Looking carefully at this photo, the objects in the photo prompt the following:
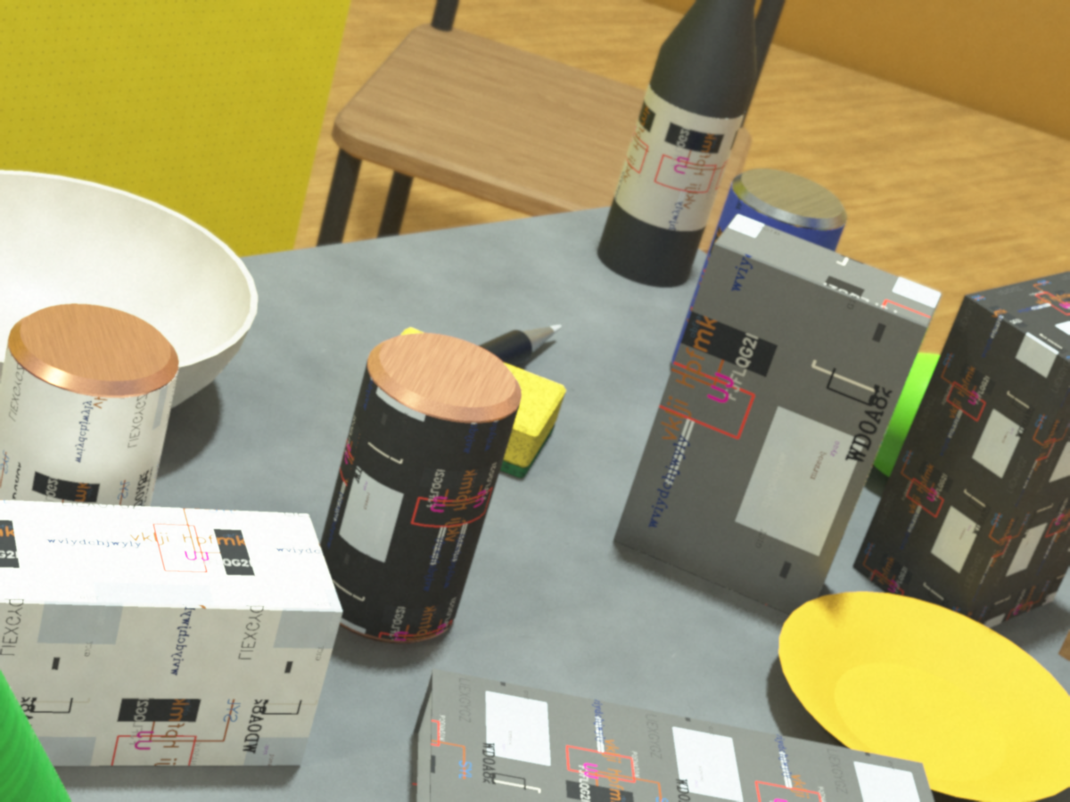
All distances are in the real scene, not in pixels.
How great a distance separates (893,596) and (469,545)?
0.232 metres

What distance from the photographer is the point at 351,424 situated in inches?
34.19

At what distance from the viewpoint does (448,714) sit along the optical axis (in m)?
0.808

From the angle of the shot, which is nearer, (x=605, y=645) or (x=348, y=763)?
(x=348, y=763)

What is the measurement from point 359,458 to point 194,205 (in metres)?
0.767

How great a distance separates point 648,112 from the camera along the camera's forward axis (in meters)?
1.233

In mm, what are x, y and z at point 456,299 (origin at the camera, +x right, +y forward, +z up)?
(-45, 1188, 58)

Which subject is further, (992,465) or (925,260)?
(925,260)

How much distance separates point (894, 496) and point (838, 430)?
90mm

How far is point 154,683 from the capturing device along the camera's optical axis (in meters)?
0.766

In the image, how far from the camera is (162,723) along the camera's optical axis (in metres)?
0.777

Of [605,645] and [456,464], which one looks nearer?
[456,464]

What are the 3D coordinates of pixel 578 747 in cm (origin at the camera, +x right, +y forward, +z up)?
(1.7, 81.1, -13.6)

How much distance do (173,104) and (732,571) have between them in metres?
0.698

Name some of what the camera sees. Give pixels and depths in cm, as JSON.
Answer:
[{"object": "plate", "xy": [930, 694], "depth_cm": 96.2}]

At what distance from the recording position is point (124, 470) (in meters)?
0.804

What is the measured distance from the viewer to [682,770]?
2.678 ft

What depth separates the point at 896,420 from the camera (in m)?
1.102
